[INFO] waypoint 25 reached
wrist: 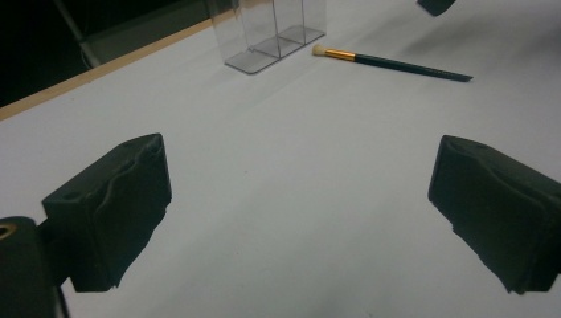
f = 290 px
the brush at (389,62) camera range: 28.6 centimeters
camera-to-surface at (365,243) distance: 15.9 centimeters
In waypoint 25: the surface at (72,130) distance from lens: 28.4 centimeters
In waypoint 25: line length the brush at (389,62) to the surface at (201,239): 24.1 centimeters
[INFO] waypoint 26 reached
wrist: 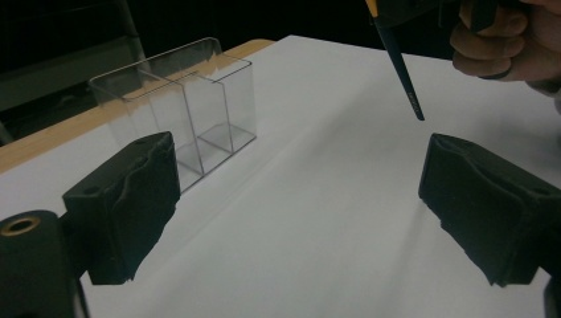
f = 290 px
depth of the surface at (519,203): 6.3 centimeters
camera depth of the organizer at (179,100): 22.2 centimeters
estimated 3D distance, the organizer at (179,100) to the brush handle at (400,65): 16.5 centimeters
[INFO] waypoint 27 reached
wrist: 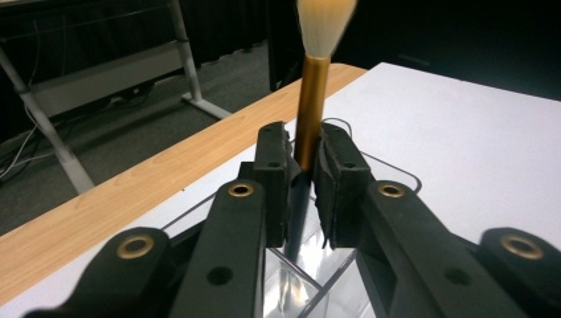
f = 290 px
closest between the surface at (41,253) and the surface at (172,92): the surface at (41,253)
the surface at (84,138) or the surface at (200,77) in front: the surface at (84,138)
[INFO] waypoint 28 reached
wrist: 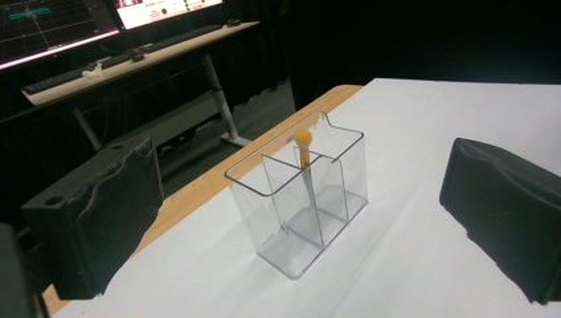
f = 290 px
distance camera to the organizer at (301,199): 23.2 centimeters
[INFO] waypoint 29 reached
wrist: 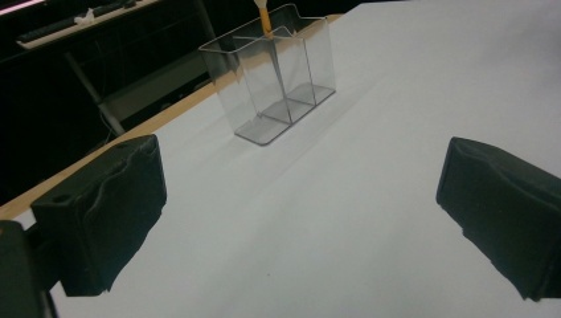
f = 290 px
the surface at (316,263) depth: 18.5 centimeters
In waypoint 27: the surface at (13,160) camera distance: 140.8 centimeters
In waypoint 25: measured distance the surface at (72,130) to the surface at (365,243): 29.4 centimeters
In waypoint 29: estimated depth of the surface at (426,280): 16.1 centimeters
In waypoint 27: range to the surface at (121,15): 132.6 centimeters
